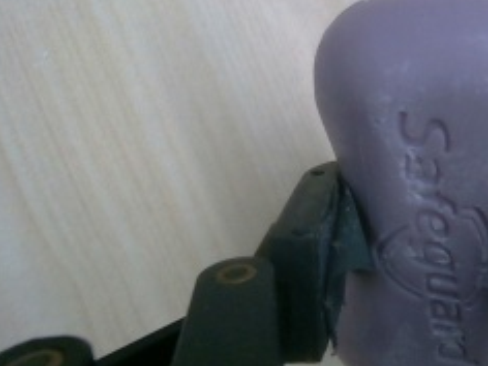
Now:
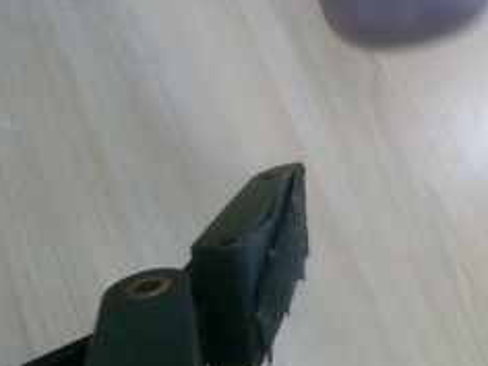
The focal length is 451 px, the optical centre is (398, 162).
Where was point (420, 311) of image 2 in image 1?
hidden
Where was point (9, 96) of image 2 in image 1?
out of view
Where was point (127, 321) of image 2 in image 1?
on the gripper
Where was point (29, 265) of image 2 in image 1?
out of view
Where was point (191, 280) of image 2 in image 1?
on the gripper
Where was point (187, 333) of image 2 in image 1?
on the gripper
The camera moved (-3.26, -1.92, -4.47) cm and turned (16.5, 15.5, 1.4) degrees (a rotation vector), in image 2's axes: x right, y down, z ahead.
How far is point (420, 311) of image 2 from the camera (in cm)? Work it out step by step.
Same point in image 1: hidden, so can't triangulate
Depth by eye ≈ 22.7 cm
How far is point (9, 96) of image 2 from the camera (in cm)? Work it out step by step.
Same point in image 1: out of view, so can't triangulate
Depth by eye ≈ 15.4 cm
